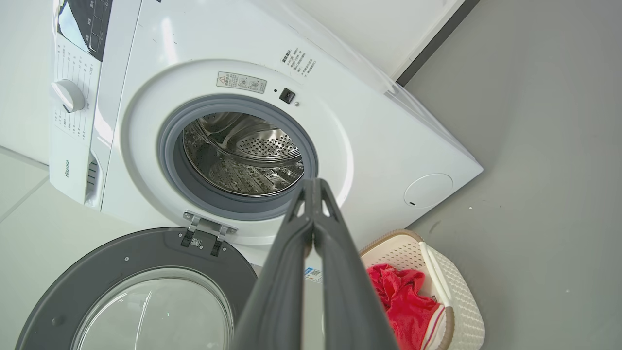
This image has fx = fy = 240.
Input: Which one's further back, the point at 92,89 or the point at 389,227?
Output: the point at 389,227
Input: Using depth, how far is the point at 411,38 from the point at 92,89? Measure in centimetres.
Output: 96.9cm
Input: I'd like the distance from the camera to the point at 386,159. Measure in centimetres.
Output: 50.0cm
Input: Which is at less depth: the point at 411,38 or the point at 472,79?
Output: the point at 472,79
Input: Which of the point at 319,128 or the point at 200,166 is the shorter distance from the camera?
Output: the point at 319,128
